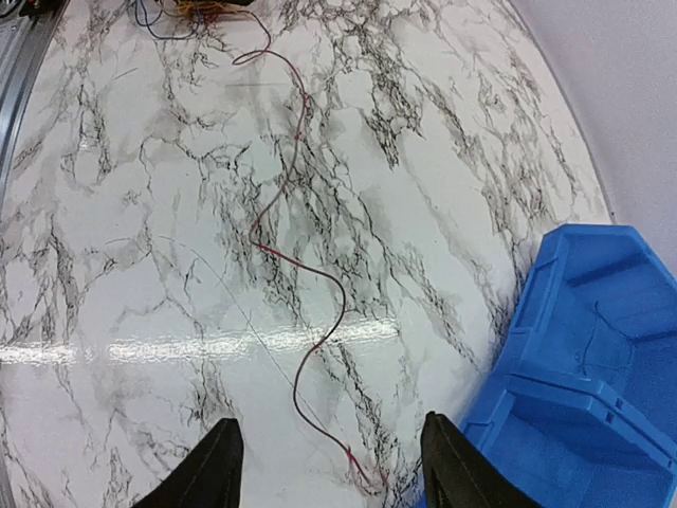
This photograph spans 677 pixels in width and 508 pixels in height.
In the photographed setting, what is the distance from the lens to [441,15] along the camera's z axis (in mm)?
428

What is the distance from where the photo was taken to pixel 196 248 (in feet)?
0.91

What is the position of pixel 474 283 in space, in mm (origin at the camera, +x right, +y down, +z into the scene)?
(133, 29, 318)

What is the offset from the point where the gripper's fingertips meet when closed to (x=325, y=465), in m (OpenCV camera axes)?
(-0.005, 0.114, 0.157)

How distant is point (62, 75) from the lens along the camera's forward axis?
29.6cm

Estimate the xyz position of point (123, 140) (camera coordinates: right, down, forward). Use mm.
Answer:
(-191, -103, 290)

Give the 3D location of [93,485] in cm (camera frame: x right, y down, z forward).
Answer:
(-18.9, 18.7, 20.8)

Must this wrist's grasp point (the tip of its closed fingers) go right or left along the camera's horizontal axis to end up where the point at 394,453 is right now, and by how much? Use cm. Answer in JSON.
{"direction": "right", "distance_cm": 5.1}

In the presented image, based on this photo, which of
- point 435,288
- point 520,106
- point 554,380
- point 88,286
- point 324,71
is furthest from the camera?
point 520,106

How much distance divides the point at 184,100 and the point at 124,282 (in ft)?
0.59

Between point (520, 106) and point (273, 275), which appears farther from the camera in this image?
point (520, 106)

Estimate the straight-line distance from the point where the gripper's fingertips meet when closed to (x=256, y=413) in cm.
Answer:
18.3

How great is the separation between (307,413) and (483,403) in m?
0.14

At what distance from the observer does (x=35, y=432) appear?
207 mm

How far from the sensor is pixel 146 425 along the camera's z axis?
0.23m

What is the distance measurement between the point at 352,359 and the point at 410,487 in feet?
0.41

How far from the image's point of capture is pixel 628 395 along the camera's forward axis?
307 mm

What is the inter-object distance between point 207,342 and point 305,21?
362 mm

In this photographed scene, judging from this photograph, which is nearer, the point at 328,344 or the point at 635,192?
the point at 328,344

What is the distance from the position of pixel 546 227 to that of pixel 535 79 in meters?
0.24

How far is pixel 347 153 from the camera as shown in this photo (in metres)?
0.33

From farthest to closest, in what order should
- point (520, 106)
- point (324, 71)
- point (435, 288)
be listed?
point (520, 106)
point (324, 71)
point (435, 288)

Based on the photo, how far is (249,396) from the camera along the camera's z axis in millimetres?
256

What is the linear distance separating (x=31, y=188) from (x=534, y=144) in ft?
1.81

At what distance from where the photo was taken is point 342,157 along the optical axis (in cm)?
32.7

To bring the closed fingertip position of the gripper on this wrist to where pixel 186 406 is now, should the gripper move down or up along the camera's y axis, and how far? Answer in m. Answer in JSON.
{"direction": "down", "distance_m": 0.065}

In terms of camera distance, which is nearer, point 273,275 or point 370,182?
point 273,275
